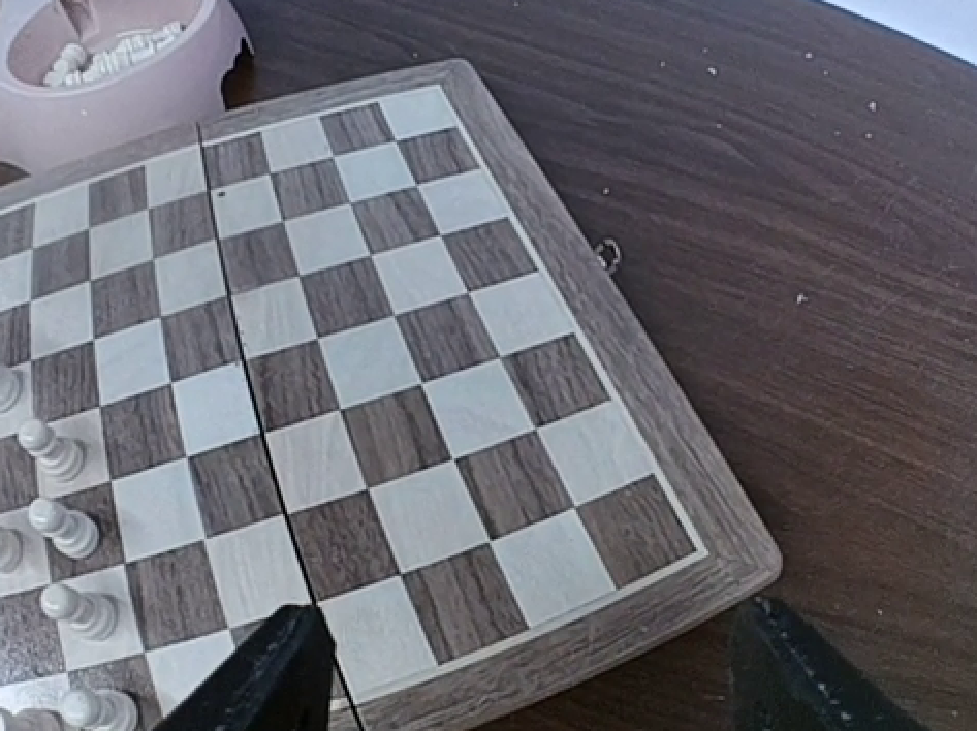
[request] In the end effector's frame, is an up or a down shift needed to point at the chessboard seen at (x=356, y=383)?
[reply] down
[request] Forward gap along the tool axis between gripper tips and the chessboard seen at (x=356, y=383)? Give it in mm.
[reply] roughly 140 millimetres
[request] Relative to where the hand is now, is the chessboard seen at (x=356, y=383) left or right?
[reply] left
